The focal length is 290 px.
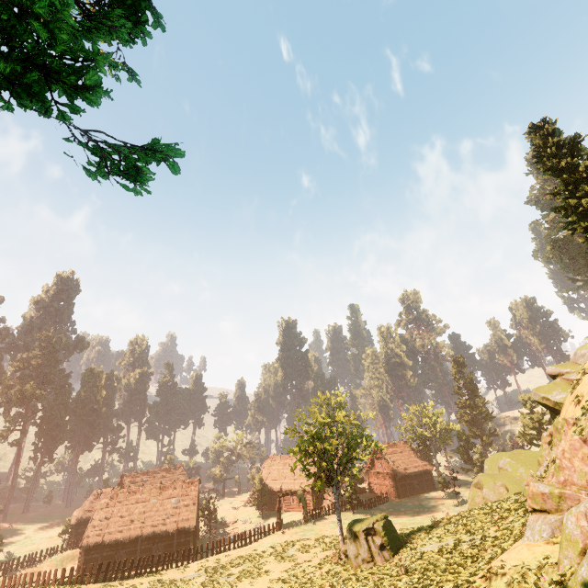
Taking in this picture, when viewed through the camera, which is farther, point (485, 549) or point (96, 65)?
point (485, 549)

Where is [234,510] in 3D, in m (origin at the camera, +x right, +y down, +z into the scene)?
(-10.76, 39.30, 53.41)

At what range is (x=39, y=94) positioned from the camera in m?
4.05

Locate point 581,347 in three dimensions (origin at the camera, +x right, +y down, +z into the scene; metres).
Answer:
(19.52, 3.65, 19.98)

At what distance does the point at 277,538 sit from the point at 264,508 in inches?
848

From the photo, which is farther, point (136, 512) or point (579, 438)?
point (136, 512)

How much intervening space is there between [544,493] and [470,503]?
20029 mm

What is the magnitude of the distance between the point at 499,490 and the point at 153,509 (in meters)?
39.0

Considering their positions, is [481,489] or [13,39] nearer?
[13,39]

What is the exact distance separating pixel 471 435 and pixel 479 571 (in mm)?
58147

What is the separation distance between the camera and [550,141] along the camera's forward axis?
21.9 metres

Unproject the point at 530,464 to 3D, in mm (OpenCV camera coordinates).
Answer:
(20545, 14800, 25531)

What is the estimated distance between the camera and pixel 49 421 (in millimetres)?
63094

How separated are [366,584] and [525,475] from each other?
58.5 ft

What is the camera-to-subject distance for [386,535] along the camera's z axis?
63.3ft

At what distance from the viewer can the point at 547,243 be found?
61.2 meters

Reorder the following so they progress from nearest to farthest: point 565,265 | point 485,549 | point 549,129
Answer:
point 485,549 < point 549,129 < point 565,265

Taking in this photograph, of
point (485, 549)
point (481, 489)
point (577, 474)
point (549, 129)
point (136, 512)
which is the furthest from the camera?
point (136, 512)

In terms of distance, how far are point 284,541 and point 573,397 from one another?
96.5 ft

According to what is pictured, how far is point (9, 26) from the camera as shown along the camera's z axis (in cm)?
341

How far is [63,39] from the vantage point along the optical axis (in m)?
3.70

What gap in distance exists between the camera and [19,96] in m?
3.82

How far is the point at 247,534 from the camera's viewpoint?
42.4 meters
